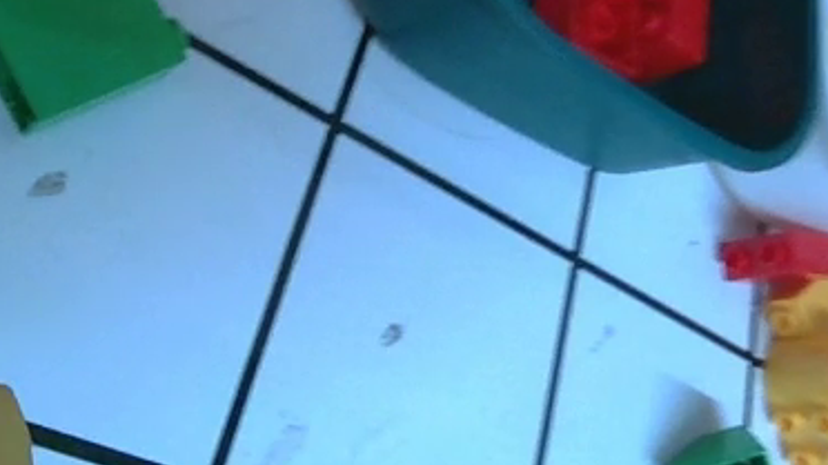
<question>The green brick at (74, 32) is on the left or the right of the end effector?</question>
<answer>Left</answer>
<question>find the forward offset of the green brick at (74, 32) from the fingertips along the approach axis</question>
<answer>Approximately 0.115 metres</answer>
